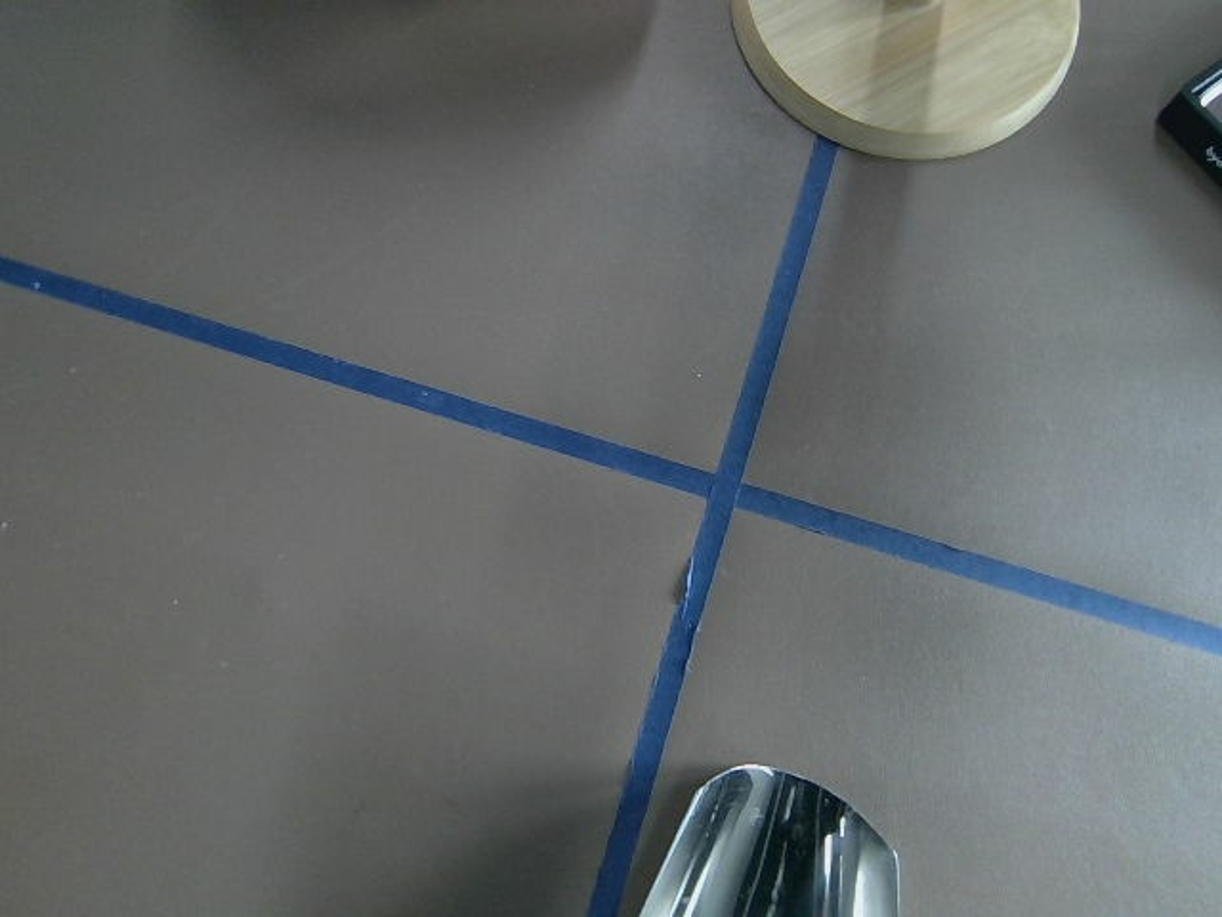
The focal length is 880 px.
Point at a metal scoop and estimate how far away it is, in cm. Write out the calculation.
Position in the image: (770, 845)
Opposite edges: (674, 841), (884, 841)
Size in pixels = 884 − 674 = 210 px
Physical size ≈ 7.3 cm
Depth = focal length × physical size / size in pixels = 880 × 7.3 / 210 = 30.6 cm
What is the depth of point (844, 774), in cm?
32.1
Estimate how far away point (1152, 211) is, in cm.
37.2
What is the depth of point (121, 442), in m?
0.342
